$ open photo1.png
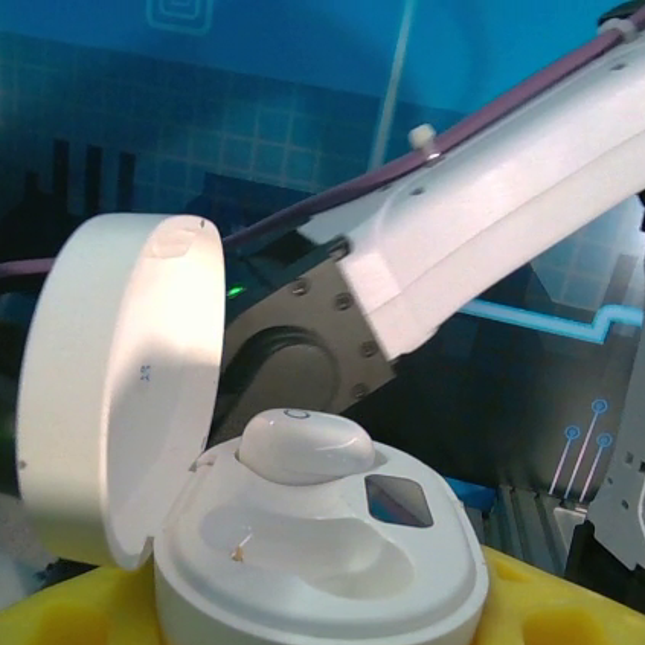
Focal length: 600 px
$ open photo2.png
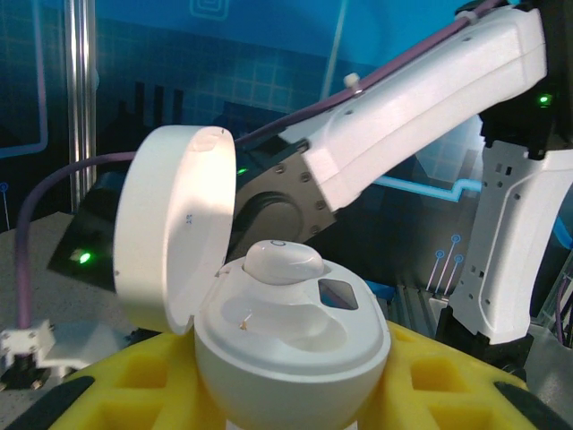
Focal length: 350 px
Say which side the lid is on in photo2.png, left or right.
left
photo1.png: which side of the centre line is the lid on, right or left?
left
